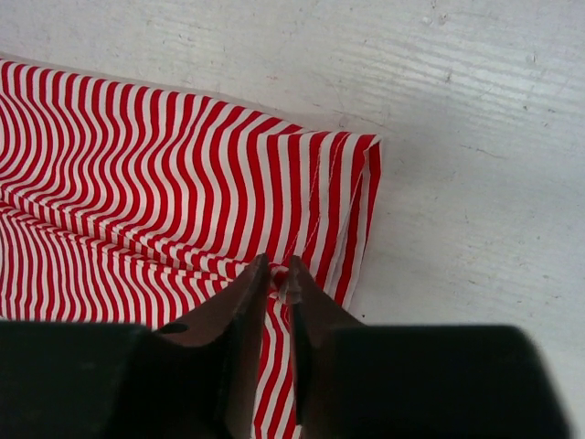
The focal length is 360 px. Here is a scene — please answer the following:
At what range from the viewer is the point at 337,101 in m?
0.16

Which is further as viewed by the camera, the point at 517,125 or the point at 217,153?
the point at 217,153

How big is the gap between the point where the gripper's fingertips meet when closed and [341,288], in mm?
49

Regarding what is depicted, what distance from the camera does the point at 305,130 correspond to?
0.558 feet

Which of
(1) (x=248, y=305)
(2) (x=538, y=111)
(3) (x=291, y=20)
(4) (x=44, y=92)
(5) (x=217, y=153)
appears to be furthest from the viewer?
(4) (x=44, y=92)

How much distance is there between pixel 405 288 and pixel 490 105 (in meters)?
0.09

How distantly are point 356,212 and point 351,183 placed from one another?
1.6 cm

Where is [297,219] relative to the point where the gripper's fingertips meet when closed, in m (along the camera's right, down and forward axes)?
(0.009, -0.020, 0.032)

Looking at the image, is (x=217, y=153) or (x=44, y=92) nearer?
(x=217, y=153)

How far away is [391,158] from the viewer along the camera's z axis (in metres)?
0.16

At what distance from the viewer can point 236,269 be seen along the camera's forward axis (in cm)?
19.4

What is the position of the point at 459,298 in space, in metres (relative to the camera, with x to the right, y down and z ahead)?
(0.079, 0.035, 0.169)

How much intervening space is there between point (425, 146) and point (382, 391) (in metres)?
0.14

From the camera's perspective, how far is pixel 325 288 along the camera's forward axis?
182mm

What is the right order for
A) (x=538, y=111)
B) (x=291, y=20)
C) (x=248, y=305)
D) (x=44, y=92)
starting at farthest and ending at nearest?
(x=44, y=92), (x=291, y=20), (x=538, y=111), (x=248, y=305)

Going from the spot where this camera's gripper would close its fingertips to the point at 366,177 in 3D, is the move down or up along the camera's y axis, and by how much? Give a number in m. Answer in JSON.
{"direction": "up", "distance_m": 0.038}

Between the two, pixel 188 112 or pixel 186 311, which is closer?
pixel 188 112

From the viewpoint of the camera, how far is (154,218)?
21.2 cm

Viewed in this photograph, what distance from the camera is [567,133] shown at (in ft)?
0.45

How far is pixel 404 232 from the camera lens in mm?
169

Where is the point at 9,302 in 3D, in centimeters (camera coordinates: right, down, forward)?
(-22.0, 6.0, 27.5)

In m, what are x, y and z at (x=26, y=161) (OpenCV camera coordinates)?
(-0.178, -0.042, 0.236)

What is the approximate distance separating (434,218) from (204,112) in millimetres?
125

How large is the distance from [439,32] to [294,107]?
68 millimetres

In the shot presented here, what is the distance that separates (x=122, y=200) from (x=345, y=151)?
0.14 metres

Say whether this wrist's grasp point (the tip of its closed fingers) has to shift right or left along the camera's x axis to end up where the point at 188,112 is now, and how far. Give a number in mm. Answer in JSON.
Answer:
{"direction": "left", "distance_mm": 48}

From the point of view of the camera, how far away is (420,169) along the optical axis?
159 mm
